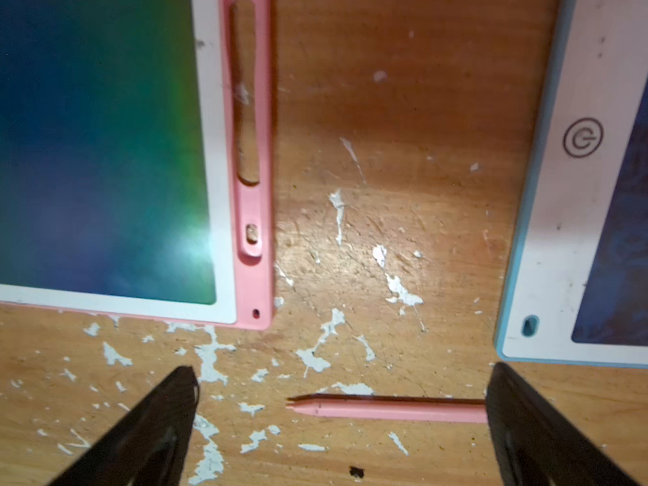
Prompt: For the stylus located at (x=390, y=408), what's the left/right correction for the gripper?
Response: Estimate: 2.2 centimetres right.

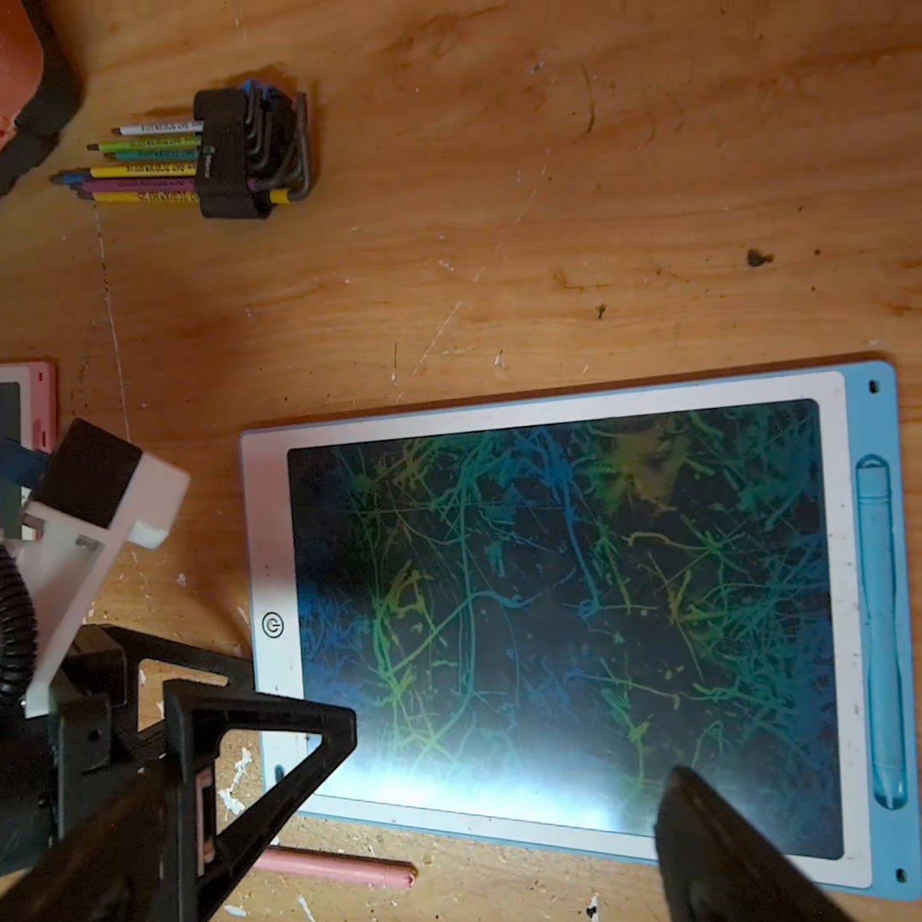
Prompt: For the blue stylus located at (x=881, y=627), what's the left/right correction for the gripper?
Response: Estimate: 17.3 centimetres right.

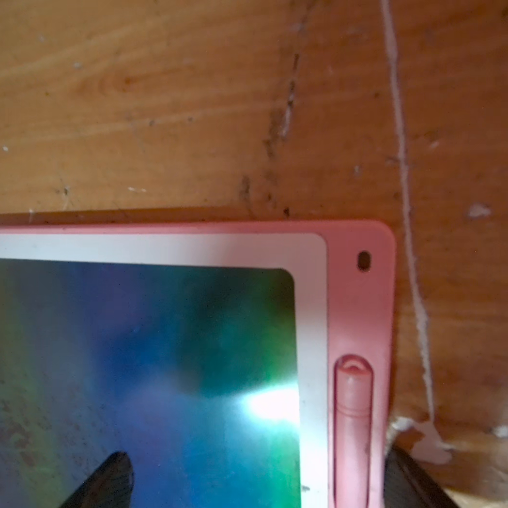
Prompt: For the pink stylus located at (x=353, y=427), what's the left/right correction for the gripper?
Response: Estimate: 2.6 centimetres right.

